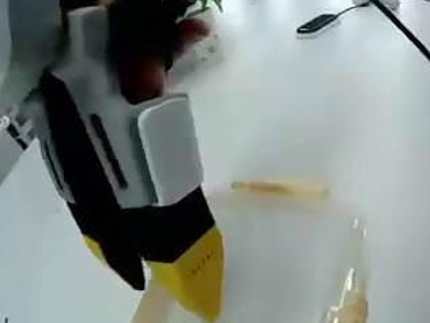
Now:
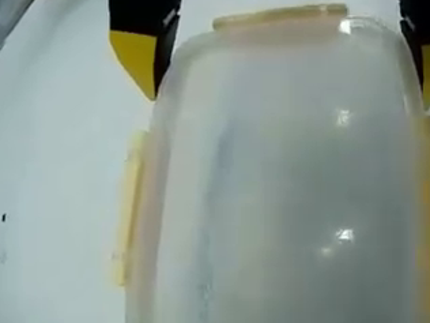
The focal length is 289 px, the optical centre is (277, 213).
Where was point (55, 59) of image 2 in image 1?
hidden
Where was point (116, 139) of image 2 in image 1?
out of view
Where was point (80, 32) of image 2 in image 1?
hidden
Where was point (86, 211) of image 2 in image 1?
out of view
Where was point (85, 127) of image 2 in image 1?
[68, 297]
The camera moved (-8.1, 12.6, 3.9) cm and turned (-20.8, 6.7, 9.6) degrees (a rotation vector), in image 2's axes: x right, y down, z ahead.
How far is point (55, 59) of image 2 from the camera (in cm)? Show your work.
Match in image 1: hidden, so can't triangulate
Depth ≈ 28.4 cm
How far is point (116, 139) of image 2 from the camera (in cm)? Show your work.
Match in image 1: out of view, so can't triangulate
Depth ≈ 20.5 cm
